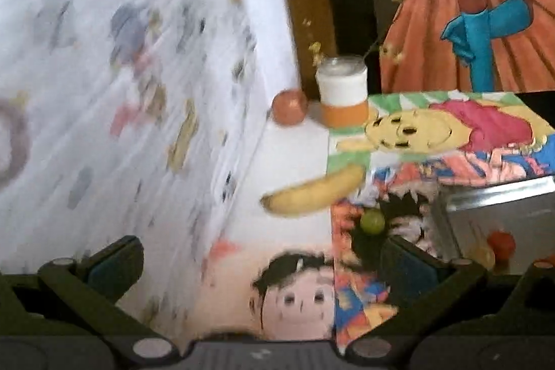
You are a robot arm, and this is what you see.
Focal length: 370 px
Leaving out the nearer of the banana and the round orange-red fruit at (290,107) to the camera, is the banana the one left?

no

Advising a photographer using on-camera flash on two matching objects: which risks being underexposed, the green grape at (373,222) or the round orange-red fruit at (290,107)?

the round orange-red fruit

